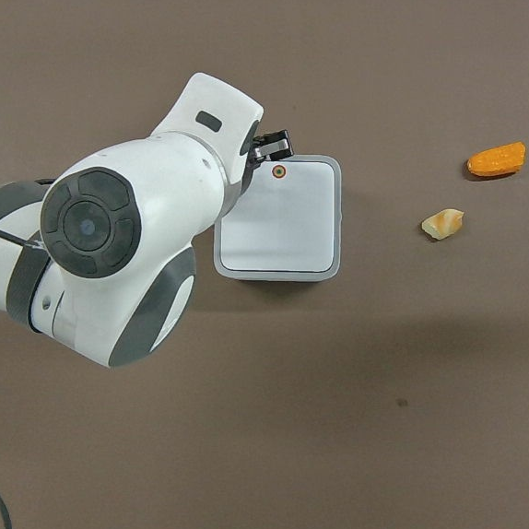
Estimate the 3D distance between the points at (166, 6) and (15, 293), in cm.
58.9
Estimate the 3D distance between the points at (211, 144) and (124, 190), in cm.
13.1
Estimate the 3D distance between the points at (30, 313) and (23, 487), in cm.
47.2
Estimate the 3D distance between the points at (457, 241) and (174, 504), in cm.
51.8
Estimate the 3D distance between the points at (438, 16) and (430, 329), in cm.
45.5
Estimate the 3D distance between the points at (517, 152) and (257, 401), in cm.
49.0
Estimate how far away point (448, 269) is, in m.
0.878
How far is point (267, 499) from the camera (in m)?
0.829
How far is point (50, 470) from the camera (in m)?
0.827
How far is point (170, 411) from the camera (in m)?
0.846
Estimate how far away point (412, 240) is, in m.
0.884
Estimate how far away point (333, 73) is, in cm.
91.6
